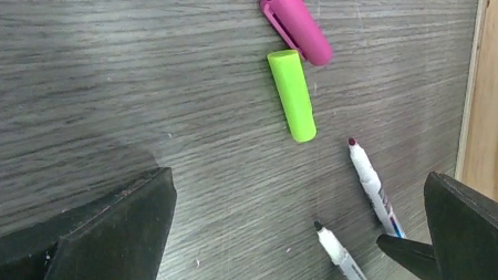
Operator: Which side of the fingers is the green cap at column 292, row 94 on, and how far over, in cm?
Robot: Left: 0.2cm.
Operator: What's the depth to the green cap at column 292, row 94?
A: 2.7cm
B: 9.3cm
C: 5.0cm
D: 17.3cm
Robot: D
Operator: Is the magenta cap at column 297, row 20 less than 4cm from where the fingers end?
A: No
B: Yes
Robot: A
